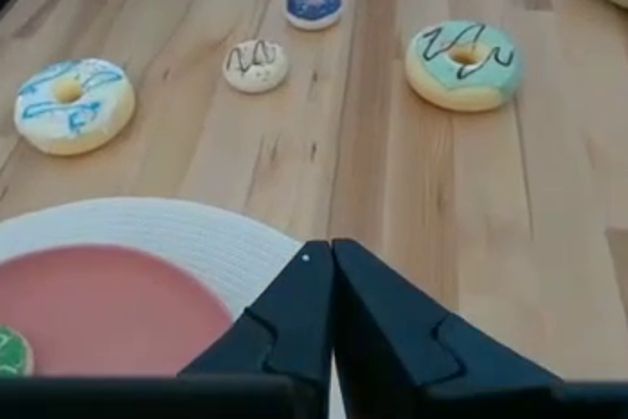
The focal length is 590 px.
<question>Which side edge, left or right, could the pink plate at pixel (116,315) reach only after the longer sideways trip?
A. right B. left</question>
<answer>A</answer>
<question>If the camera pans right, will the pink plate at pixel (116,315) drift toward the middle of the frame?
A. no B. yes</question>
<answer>A</answer>
